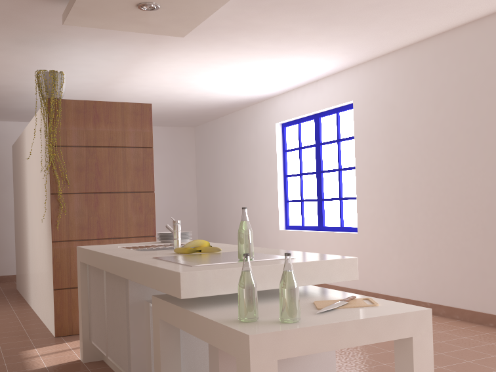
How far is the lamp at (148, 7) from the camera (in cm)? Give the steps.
Edge pixels: (136, 6), (160, 6)
Real size ≈ 15.0 cm
Apparent size = 160 − 136 = 24 px
Focal length ≈ 580 px
Depth = focal length × real size / apparent size = 580 × 15.0 / 24 = 362.5 cm
